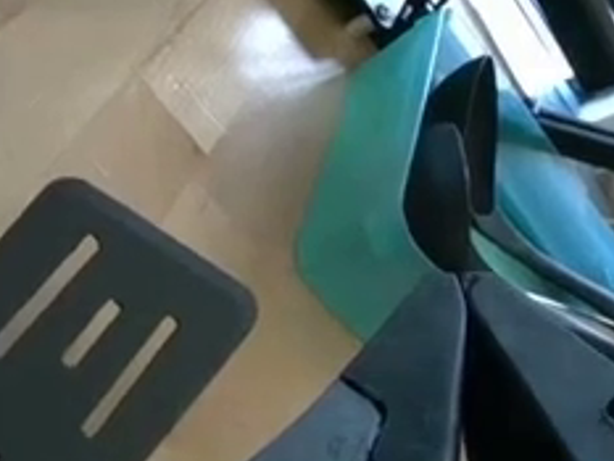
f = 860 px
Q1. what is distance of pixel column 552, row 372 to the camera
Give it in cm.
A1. 8 centimeters

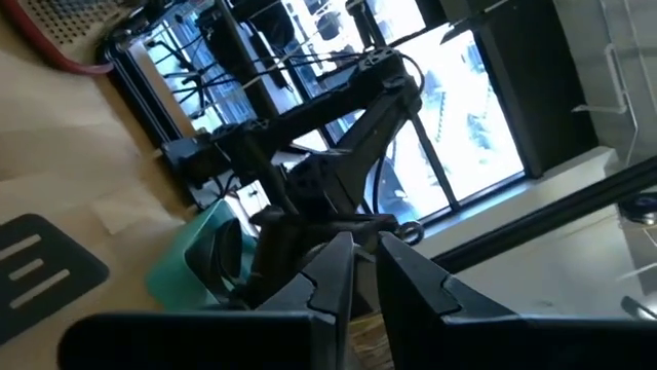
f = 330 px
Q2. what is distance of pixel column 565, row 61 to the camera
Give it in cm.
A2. 309 centimeters

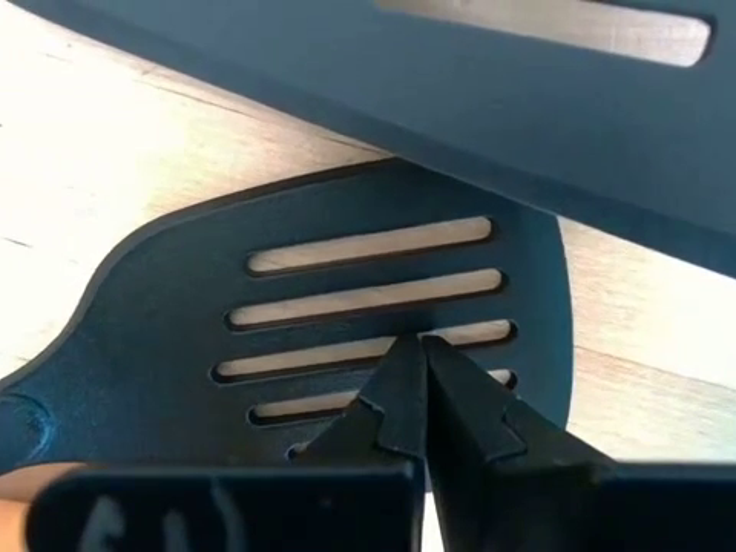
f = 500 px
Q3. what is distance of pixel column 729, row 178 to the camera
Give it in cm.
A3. 6 centimeters

